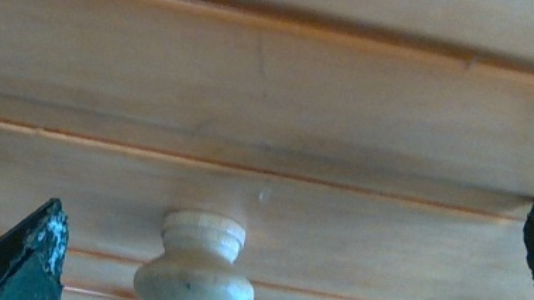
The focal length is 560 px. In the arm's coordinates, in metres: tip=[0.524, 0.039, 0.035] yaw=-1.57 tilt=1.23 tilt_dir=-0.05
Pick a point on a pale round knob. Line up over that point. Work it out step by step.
Pale round knob: pixel (193, 268)
Spot straight below the gripper: (285, 209)
Gap right in the image ≈ -0.015 m
Gap up in the image ≈ -0.006 m
Image right, in the arm's axes = (cos(yaw), sin(yaw)) = (cos(-1.57), sin(-1.57)) = (0.001, -1.000)
Image up, in the arm's axes = (-sin(yaw), cos(yaw)) = (1.000, 0.001)
Move = gap right × image right + gap up × image up = -0.015 × (0.001, -1.000) + (-0.006) × (1.000, 0.001) = (-0.006, 0.015) m
Target = tip + move = (0.524, 0.039) + (-0.006, 0.015) = (0.518, 0.054) m
Length of the move = √((-0.006)² + 0.015²) = 0.016 m
Lined up already (within 0.02 m)? 0.016 < 0.02, so yes
